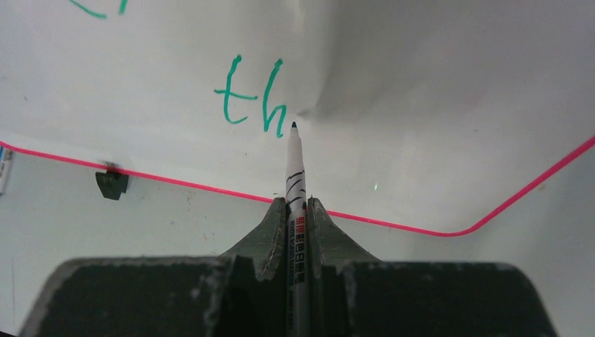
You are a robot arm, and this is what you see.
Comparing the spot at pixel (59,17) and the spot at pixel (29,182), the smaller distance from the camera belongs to the spot at pixel (59,17).
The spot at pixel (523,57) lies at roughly 142mm from the camera.
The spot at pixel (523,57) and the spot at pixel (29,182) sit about 383mm from each other.
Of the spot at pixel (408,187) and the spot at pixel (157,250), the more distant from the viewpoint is the spot at pixel (157,250).
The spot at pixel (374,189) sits 234mm from the camera.
